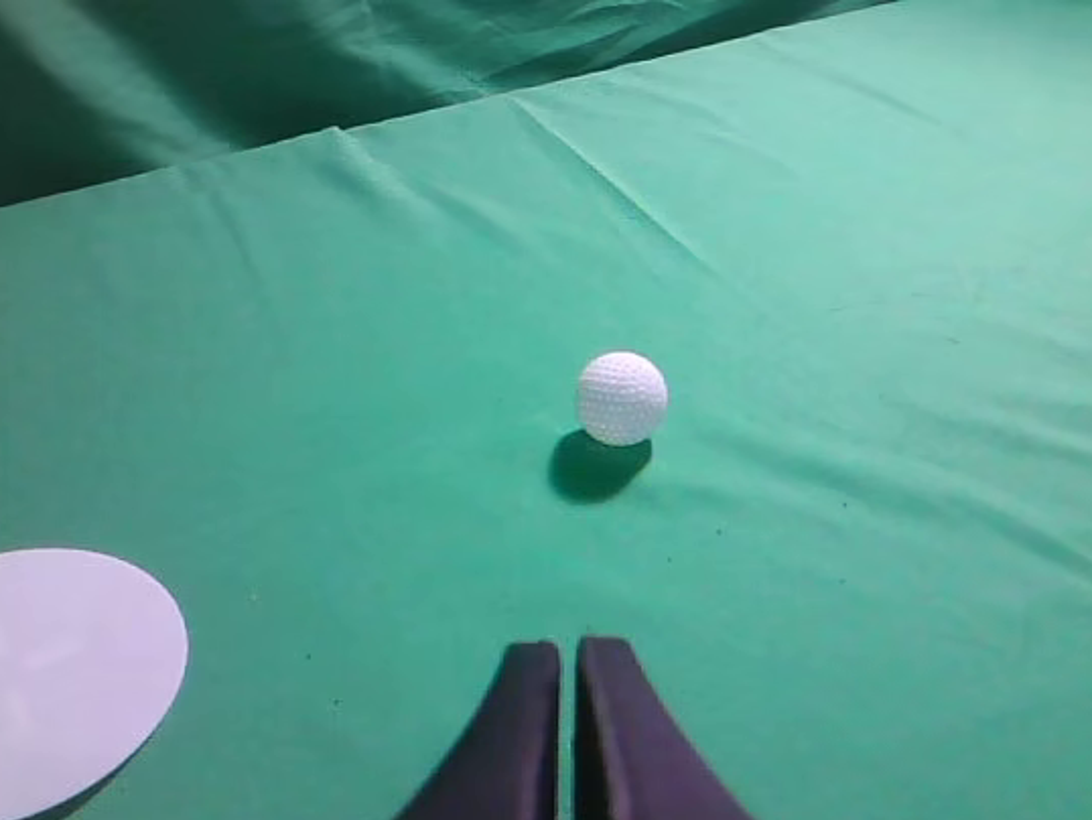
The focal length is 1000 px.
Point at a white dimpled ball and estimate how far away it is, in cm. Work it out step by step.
Pixel: (624, 386)
Endpoints: (622, 352), (622, 445)
Span in the image = 445 - 352 = 93 px
Actual span ~ 3.9 cm
Distance = focal length * actual span / span in the image = 1000 * 3.9 / 93 = 41.9 cm
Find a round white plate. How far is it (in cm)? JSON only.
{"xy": [47, 658], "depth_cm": 35.6}
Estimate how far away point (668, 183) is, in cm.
62.8
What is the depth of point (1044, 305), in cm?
50.4
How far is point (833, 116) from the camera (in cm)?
69.3
